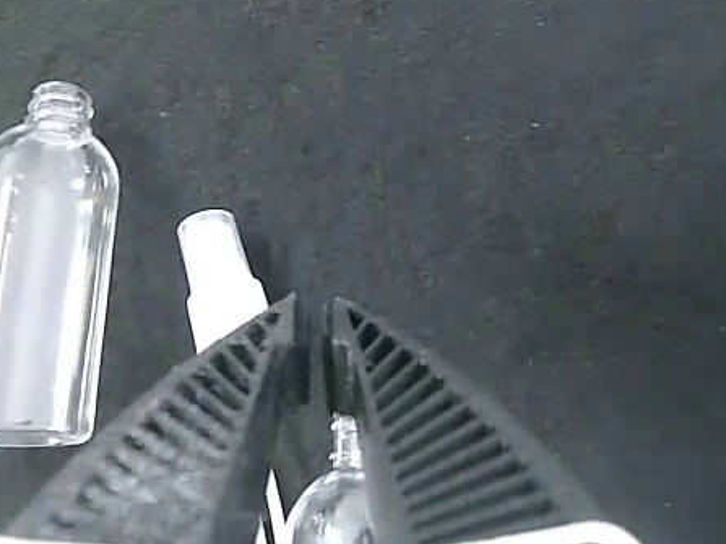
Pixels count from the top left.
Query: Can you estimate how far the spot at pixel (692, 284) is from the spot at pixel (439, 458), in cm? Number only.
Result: 13.0
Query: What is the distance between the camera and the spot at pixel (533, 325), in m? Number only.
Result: 0.207
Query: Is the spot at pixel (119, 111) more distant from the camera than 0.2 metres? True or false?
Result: True.
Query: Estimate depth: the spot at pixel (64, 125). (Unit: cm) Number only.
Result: 23.4
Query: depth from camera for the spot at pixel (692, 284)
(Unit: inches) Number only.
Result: 7.9
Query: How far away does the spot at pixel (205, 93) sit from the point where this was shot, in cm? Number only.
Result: 25.5
